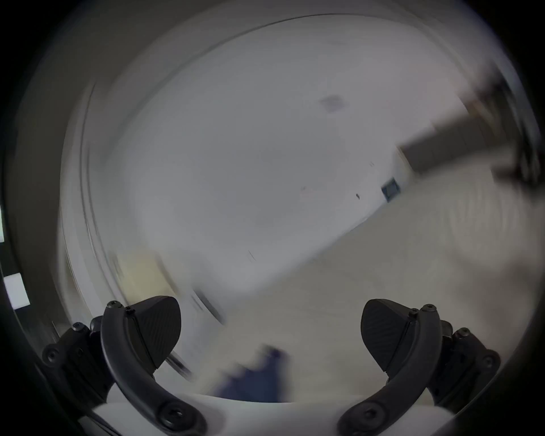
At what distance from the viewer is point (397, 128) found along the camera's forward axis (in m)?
1.052

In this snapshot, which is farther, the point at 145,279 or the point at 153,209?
the point at 153,209

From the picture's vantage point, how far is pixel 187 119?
1.265 meters

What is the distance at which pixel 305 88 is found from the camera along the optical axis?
1.129m

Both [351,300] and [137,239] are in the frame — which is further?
[137,239]

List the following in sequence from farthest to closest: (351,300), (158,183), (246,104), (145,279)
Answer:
(158,183), (246,104), (145,279), (351,300)

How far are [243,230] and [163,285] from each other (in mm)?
925

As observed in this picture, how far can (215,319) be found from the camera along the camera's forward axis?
3.831 ft

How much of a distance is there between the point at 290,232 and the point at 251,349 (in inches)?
33.38

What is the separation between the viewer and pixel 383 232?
2.320 ft

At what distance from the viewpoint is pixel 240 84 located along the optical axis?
46.59 inches

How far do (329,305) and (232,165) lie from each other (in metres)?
1.180

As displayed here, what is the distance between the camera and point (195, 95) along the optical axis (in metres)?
1.235

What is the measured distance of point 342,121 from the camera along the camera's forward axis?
3.675ft

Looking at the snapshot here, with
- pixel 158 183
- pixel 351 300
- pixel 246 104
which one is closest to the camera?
pixel 351 300

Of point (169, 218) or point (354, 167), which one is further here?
point (169, 218)

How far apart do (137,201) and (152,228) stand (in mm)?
401

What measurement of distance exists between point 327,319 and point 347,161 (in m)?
1.119

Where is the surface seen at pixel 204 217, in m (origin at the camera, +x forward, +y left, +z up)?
(1.300, 0.585, 0.009)

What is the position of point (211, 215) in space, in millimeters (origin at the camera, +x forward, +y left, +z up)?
(1290, 510, 26)

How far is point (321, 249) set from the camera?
46.95 inches

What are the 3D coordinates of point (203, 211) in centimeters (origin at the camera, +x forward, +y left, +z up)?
(129.8, 59.0, 6.0)

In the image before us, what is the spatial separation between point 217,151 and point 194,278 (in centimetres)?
117.2
